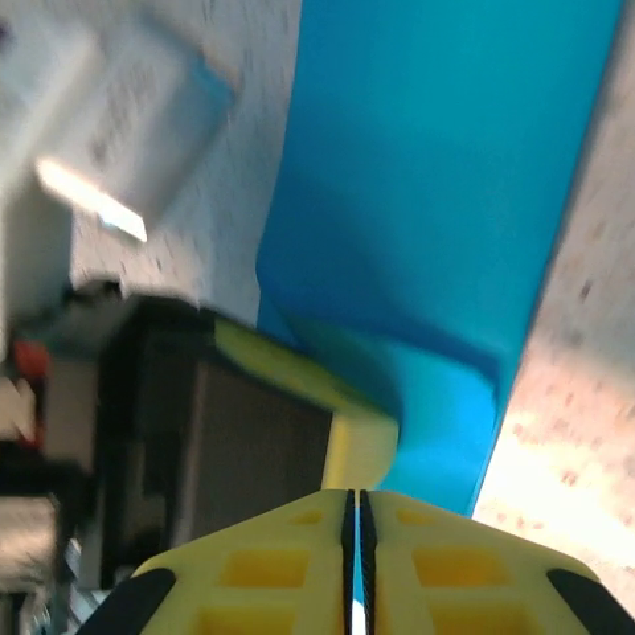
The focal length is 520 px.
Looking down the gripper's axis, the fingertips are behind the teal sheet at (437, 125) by 8 cm.
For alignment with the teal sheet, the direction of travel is right.
